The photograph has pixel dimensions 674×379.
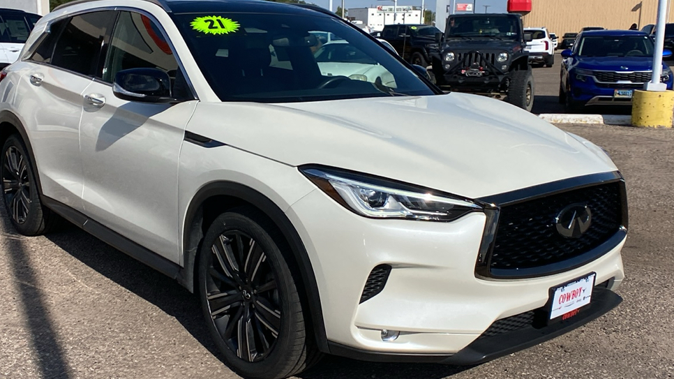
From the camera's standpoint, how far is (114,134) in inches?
163

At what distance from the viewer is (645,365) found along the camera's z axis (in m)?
3.63

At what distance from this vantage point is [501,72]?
13171 mm

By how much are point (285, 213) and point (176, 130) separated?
0.96 m

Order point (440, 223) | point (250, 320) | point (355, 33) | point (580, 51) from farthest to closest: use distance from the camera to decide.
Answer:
point (580, 51) → point (355, 33) → point (250, 320) → point (440, 223)

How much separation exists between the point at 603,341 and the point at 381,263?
1707 millimetres

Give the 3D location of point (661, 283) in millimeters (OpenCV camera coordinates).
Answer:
(2062, 593, 4796)

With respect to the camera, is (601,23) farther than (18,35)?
Yes

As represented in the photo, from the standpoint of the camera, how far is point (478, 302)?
2.89 metres

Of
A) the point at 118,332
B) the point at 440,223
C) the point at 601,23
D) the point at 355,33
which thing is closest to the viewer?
the point at 440,223

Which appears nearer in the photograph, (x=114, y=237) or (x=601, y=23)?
(x=114, y=237)

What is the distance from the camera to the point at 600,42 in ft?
47.0

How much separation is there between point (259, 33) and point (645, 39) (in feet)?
39.1

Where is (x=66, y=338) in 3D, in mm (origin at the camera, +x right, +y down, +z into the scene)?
(-1396, 770, 3901)

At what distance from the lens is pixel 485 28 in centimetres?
1463

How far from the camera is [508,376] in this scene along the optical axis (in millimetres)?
3506

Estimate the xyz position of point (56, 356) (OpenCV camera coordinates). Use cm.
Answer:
(-137, 81, 370)

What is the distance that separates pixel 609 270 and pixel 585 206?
40cm

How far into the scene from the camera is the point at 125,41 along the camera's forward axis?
4.33 metres

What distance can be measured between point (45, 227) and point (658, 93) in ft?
31.2

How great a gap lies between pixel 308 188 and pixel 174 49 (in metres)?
1.40

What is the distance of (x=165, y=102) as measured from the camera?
3.71 m

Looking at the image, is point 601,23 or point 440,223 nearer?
point 440,223
